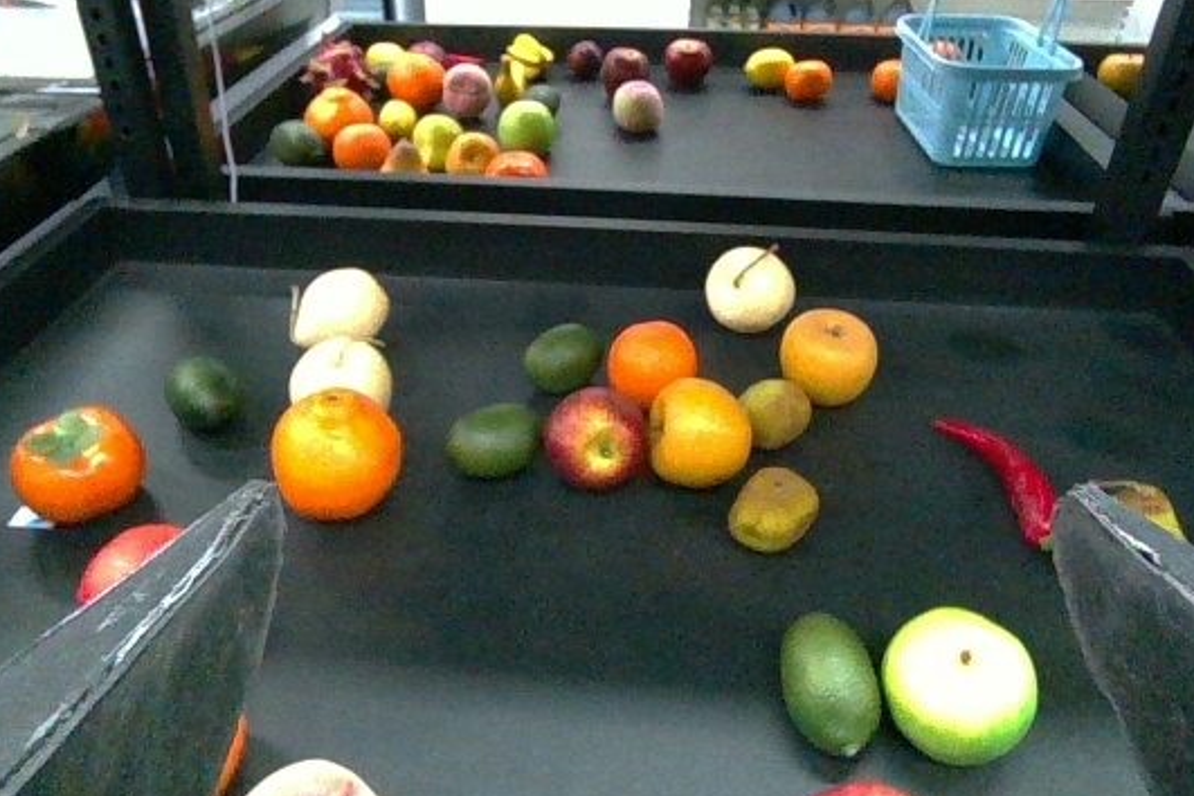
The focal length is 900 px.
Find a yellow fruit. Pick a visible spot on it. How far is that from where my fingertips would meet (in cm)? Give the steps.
Where the fingertips would meet: at (655, 517), depth ≈ 10.0 cm
Yellow fruit: at (698, 432), depth ≈ 69.0 cm
Forward = object depth - fingertip depth = 69.0 - 10.0 = 59.0 cm
Right of the fingertips ≈ 7.9 cm
Down from the fingertips ≈ 6.7 cm
Straight-line distance = sqrt(forward^2 + right^2 + down^2) = sqrt(59.0^2 + 7.9^2 + 6.7^2) = 59.9 cm
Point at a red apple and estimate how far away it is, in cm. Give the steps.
Position in the image: (597, 432)
Edges: (595, 387), (595, 489)
Size in the image = 489 - 387 = 102 px
True size ≈ 7.9 cm
Distance from the camera = focal length * true size / size in the image = 900 * 7.9 / 102 = 69.7 cm
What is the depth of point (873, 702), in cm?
51.2
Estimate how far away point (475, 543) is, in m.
0.67
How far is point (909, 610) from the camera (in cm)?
60.5
